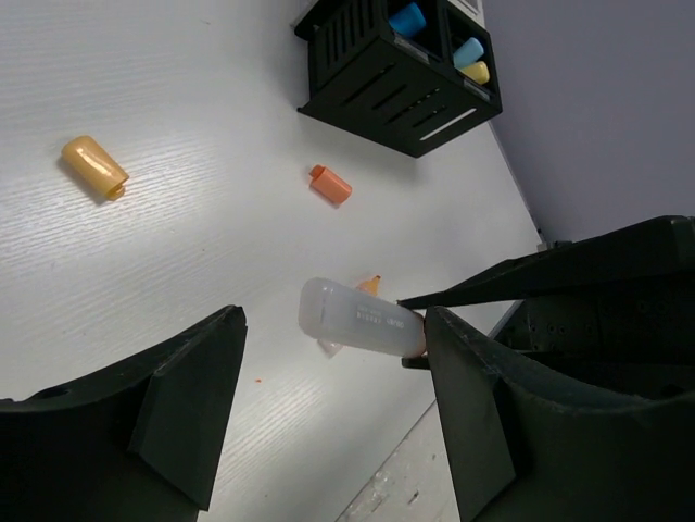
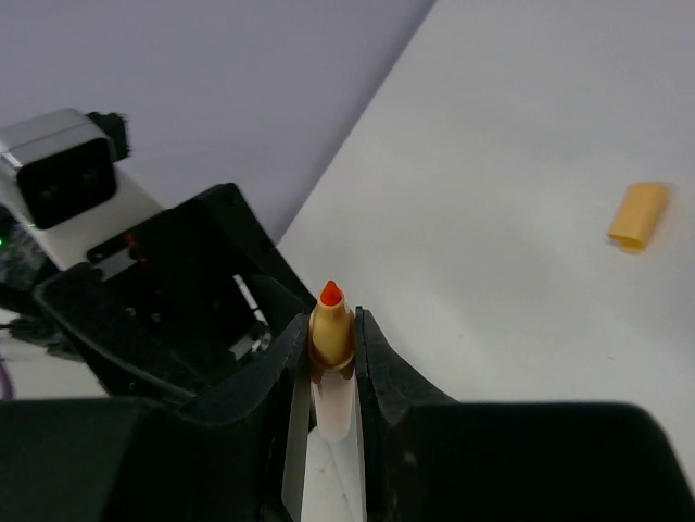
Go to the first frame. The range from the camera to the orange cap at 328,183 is 43 centimetres.
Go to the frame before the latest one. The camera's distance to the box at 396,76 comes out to 40 centimetres.
